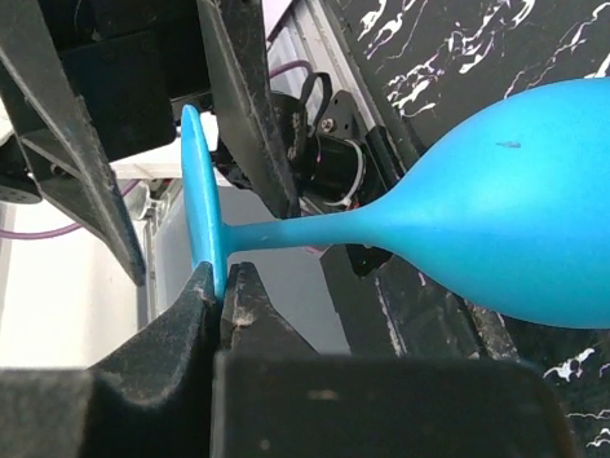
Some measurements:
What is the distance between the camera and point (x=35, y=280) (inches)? Point (x=35, y=280) lies at roughly 92.3 inches from the camera.
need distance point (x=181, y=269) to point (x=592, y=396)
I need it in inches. The estimated distance from point (x=592, y=396) to point (x=181, y=269) is 25.5 inches.
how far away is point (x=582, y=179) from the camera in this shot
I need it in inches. Point (x=582, y=179) appears at a camera distance of 5.2 inches.
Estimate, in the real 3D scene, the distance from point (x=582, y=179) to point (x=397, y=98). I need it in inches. Straight-line distance, point (x=582, y=179) to point (x=397, y=98): 15.9 inches.
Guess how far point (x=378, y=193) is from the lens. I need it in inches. Measured from the camera, point (x=378, y=193) is 20.4 inches away.
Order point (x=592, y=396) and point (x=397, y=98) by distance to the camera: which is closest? In the comparison between point (x=592, y=396) and point (x=397, y=98), the closer to the camera is point (x=592, y=396).
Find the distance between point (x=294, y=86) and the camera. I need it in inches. The distance from the camera to point (x=294, y=86) is 26.6 inches.
